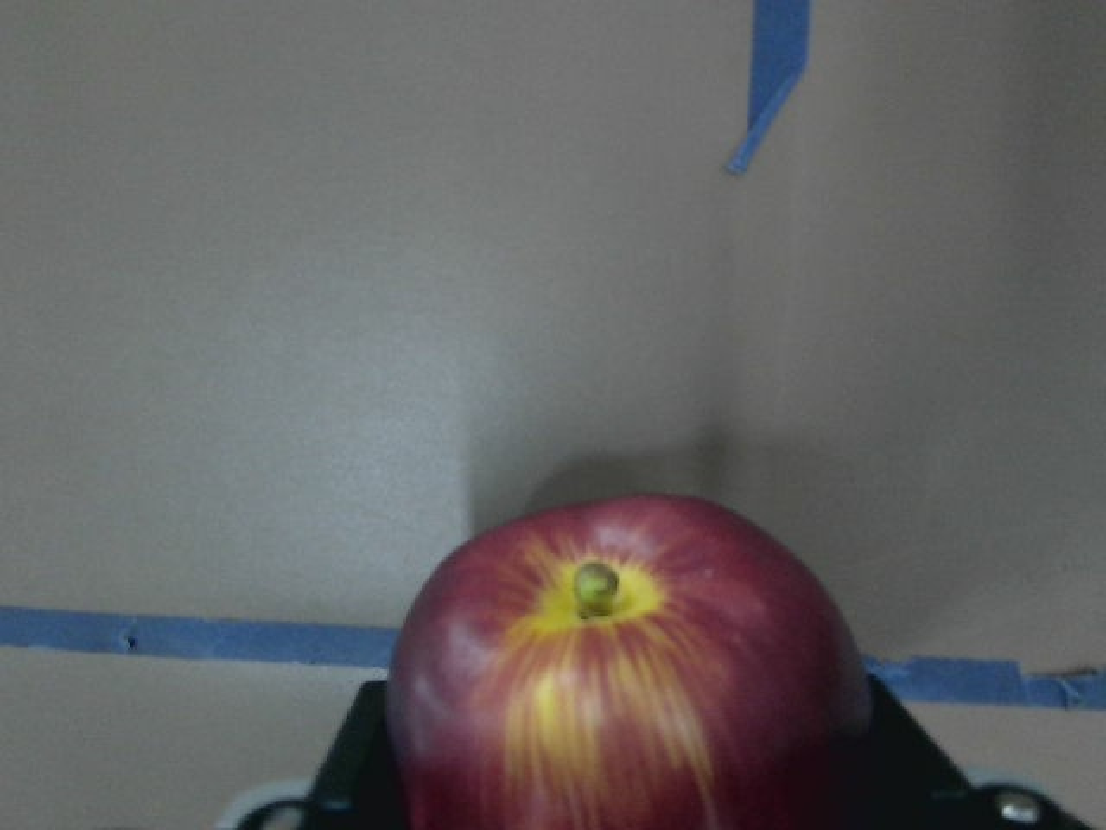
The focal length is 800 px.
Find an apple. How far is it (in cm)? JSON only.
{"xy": [628, 664], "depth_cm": 11.7}
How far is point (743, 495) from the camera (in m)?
0.159
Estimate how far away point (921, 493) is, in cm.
15.5
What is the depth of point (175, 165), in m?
0.160
